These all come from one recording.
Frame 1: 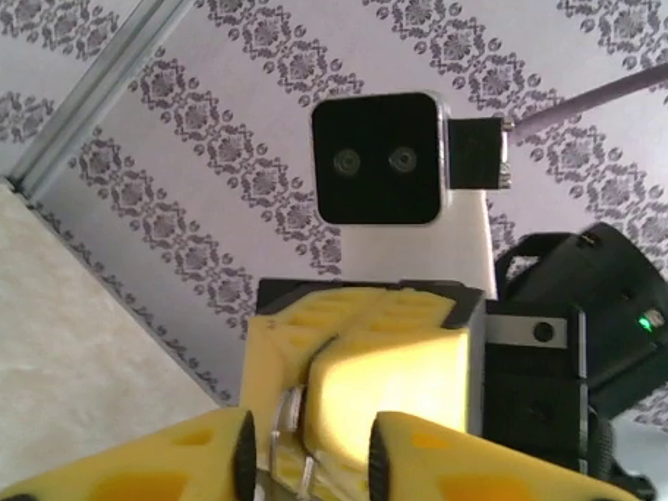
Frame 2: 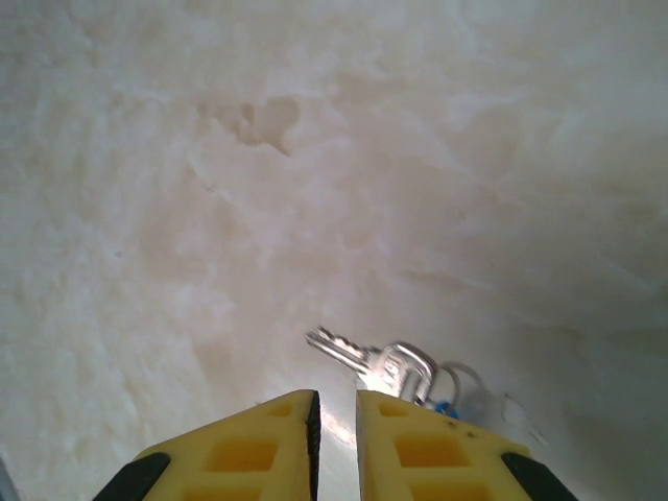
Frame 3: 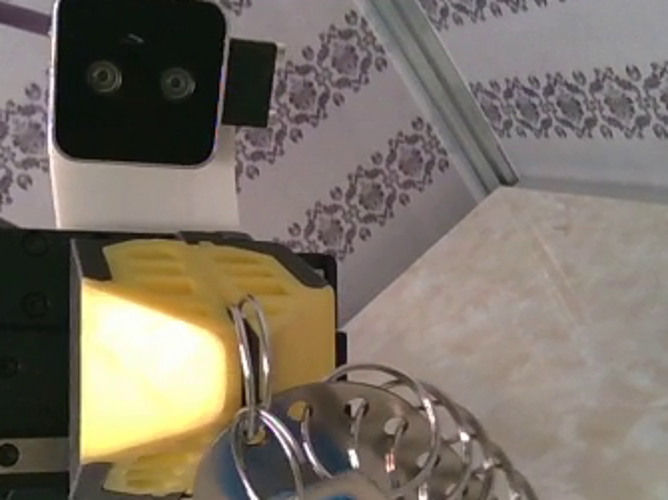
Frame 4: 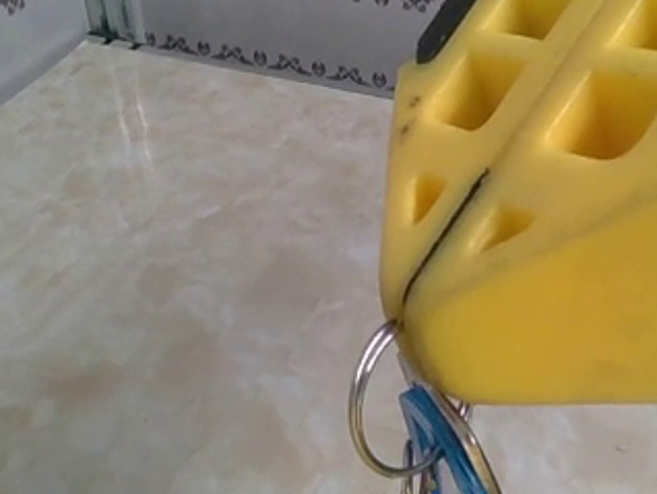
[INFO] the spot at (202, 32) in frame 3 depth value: 0.199 metres
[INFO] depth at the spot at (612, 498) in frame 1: 0.067 metres
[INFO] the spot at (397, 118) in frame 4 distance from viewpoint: 0.100 metres
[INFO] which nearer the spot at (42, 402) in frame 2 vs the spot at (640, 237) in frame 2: The spot at (640, 237) in frame 2
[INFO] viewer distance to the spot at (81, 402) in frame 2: 0.243 metres
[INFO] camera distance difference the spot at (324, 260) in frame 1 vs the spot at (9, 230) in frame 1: 0.099 metres
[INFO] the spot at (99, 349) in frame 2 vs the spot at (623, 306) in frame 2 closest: The spot at (623, 306) in frame 2
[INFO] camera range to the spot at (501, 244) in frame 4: 0.078 metres
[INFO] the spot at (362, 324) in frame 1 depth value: 0.127 metres
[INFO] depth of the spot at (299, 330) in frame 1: 0.123 metres
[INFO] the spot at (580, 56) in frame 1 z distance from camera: 0.629 metres
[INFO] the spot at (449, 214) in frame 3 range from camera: 0.912 metres
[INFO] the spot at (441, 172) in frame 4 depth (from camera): 0.089 metres
